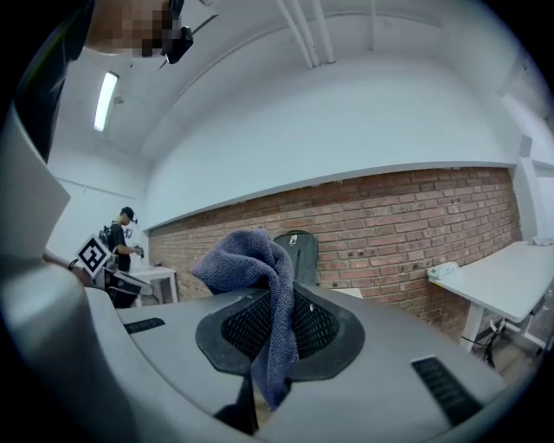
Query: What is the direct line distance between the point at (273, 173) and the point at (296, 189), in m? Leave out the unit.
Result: 0.198
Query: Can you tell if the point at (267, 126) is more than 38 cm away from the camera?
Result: Yes
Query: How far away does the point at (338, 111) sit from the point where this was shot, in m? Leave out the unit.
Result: 0.725
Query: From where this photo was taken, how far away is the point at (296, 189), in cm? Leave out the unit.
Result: 91.4
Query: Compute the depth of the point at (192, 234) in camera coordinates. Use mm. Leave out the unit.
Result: 1341
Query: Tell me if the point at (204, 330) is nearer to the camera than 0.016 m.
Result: No
